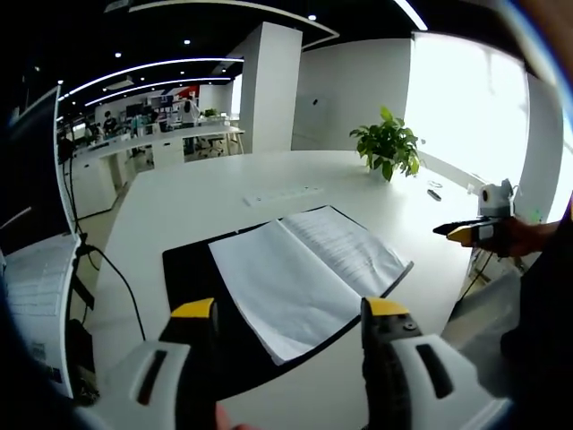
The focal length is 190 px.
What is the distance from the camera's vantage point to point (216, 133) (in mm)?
2117

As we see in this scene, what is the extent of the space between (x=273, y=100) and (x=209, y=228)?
9.071ft

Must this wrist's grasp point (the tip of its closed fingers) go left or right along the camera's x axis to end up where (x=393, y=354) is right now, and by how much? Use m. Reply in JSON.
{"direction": "right", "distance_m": 0.035}

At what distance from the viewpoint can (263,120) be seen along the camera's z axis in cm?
264.4

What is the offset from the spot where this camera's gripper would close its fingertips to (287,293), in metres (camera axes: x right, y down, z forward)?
(-0.006, 0.074, 0.185)

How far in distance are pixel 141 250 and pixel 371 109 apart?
118.40 inches

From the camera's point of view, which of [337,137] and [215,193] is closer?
[215,193]

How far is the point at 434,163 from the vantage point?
1775 mm

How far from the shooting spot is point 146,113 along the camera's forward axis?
349.4 centimetres

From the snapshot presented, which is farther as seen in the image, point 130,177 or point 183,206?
point 130,177

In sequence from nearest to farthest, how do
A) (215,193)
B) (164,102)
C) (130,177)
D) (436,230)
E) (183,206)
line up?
(436,230)
(183,206)
(215,193)
(130,177)
(164,102)

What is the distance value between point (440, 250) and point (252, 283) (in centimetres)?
52.8

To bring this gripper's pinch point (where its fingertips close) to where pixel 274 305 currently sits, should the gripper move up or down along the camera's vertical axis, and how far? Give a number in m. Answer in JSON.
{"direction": "down", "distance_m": 0.086}

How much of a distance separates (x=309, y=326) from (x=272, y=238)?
0.718 feet

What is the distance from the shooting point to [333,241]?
1.393 ft

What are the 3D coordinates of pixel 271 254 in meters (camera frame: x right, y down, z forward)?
(-0.036, 0.082, 0.379)

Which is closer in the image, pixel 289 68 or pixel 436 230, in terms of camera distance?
pixel 436 230

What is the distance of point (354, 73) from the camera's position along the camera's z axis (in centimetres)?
229.5

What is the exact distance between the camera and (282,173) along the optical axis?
824mm

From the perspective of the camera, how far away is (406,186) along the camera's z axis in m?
0.88

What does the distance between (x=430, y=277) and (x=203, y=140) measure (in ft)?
15.09

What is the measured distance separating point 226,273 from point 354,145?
9.653 ft

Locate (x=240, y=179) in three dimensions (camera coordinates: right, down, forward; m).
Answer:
(-0.194, -0.140, 0.726)

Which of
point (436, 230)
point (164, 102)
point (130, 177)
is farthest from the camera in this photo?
point (164, 102)

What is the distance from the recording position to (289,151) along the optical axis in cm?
122.4

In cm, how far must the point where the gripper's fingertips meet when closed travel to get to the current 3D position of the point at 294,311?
18.0

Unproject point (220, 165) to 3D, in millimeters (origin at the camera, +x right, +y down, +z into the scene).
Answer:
(-343, -248, 881)
